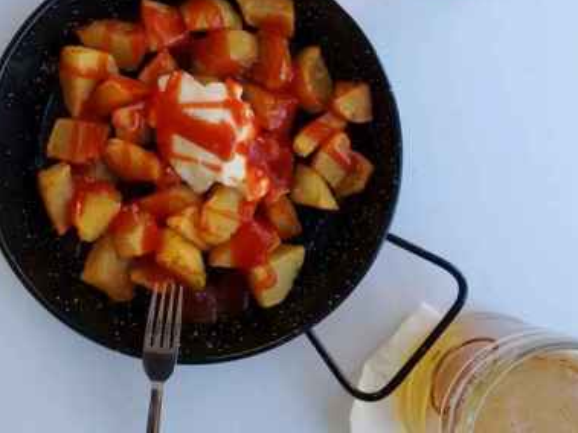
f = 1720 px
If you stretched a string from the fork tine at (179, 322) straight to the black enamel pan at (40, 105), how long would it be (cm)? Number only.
14.8

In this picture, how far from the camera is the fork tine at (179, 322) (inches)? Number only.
36.0

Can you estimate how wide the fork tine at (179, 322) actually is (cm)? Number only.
0.3

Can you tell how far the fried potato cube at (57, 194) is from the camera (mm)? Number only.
931

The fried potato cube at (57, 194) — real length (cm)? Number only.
3.7

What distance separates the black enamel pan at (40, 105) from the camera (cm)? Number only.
95.9

